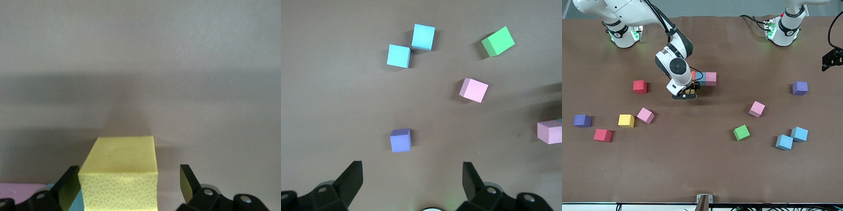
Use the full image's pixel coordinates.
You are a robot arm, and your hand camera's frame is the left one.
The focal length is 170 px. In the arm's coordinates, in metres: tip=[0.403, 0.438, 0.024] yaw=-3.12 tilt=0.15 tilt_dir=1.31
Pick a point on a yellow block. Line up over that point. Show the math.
Yellow block: pixel (121, 172)
Spot straight below the gripper: (130, 168)
Gap right in the image ≈ -0.003 m
Gap up in the image ≈ 0.023 m, ignoring height (the point only appears below the landing spot because of the viewpoint)
Image right, in the arm's axes = (cos(yaw), sin(yaw)) = (cos(-3.12), sin(-3.12)) = (-1.000, -0.022)
Image up, in the arm's axes = (-sin(yaw), cos(yaw)) = (0.022, -1.000)
Move = gap right × image right + gap up × image up = -0.003 × (-1.000, -0.022) + 0.023 × (0.022, -1.000) = (0.004, -0.023) m
New position = tip + move = (0.403, 0.438) + (0.004, -0.023) = (0.407, 0.415) m
Distance to move = √(0.004² + (-0.023)²) = 0.023 m
Already lined up (within 0.02 m)? 0.023 ≥ 0.02, so no
